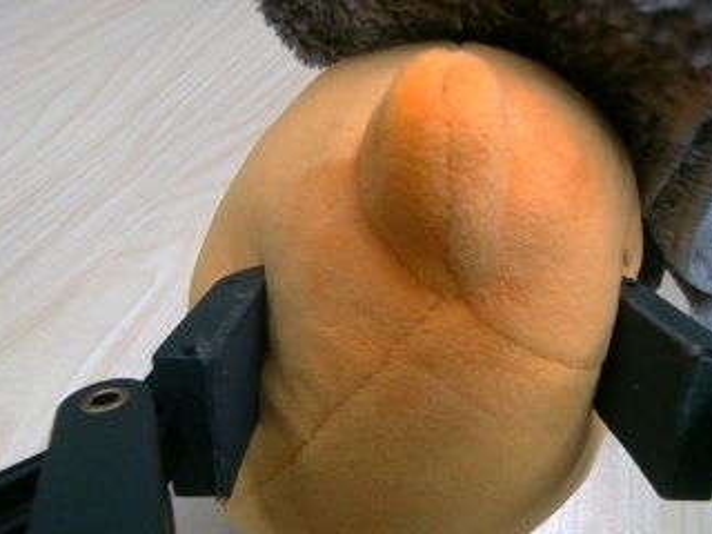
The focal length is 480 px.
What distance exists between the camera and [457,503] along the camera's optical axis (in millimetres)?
73

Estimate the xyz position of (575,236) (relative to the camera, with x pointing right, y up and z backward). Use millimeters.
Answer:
(32, 4, -70)

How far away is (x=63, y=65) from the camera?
329mm

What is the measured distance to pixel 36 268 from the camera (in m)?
0.21

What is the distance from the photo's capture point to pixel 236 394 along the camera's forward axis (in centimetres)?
7.6

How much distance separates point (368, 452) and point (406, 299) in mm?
25

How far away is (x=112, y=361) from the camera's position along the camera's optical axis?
0.610ft

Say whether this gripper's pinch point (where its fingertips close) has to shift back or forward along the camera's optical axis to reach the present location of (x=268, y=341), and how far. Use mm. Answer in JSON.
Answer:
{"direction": "back", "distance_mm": 26}

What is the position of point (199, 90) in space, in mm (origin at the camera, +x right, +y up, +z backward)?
(-101, 114, -316)

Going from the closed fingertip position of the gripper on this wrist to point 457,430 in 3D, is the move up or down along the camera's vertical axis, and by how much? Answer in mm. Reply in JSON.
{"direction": "down", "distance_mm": 17}

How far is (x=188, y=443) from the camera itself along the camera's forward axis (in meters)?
0.07

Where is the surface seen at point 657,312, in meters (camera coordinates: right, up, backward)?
(0.048, -0.007, -0.075)

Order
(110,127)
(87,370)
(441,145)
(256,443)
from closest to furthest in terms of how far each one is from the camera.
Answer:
(441,145) → (256,443) → (87,370) → (110,127)

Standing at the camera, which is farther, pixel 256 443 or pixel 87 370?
pixel 87 370

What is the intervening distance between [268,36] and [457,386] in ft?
1.20

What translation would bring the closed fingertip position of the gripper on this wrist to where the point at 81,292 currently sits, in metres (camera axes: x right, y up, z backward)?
(-0.130, -0.003, -0.094)

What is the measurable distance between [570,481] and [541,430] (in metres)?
0.02

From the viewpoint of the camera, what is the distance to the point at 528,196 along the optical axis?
0.223 feet

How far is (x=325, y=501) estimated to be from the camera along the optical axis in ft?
0.26

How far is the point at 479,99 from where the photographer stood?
0.07 metres

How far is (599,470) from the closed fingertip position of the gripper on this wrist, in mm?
107

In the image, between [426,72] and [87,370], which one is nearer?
[426,72]

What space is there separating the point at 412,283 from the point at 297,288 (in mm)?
20

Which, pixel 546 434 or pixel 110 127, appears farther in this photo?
pixel 110 127

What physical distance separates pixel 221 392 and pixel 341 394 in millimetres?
18

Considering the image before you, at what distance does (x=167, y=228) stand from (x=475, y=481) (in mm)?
200

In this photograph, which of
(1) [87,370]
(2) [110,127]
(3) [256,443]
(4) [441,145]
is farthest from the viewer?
(2) [110,127]
